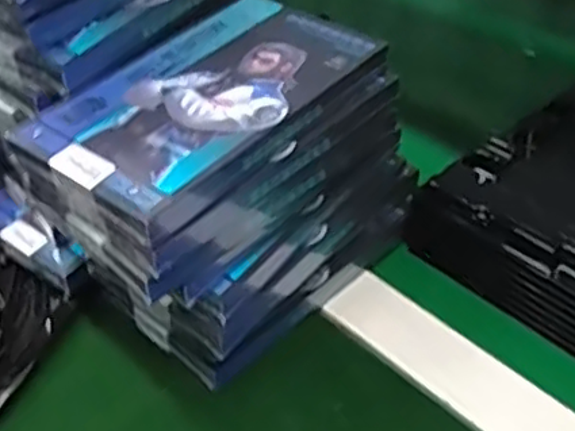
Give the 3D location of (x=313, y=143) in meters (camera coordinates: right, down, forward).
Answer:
(0.012, -0.034, 0.371)

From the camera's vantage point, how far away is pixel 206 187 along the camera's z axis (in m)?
0.327

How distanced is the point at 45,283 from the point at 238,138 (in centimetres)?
17.7

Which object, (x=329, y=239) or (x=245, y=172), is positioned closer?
(x=245, y=172)

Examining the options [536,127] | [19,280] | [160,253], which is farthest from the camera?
[536,127]

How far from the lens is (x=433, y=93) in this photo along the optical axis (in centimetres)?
91.8

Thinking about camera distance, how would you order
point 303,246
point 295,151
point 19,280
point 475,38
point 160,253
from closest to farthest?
point 160,253
point 295,151
point 303,246
point 19,280
point 475,38

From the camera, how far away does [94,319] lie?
0.427 metres

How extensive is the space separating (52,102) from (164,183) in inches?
3.43

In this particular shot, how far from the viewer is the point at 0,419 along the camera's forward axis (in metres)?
0.386

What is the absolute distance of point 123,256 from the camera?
0.345 metres

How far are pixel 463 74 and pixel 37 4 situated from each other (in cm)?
62.1

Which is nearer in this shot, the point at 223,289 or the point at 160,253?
the point at 160,253

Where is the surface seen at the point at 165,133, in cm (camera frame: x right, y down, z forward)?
(-5.4, -3.7, 34.5)

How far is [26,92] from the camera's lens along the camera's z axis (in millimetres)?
385

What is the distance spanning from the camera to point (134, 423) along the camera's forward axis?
0.388 meters

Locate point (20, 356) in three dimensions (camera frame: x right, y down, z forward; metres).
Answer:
(-0.140, 0.074, 0.403)

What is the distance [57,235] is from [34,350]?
2.56 inches

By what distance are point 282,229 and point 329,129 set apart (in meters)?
0.055

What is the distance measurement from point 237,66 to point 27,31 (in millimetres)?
101

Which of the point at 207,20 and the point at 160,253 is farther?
the point at 207,20

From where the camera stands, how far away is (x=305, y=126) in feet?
1.197

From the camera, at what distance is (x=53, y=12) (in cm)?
36.8
